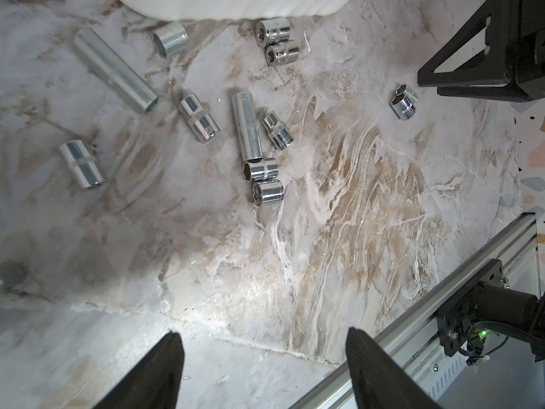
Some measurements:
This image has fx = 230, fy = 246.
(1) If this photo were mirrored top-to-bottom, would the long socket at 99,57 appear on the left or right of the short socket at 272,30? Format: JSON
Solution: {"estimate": "left"}
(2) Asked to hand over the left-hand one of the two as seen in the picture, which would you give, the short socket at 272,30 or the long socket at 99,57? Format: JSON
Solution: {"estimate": "the long socket"}
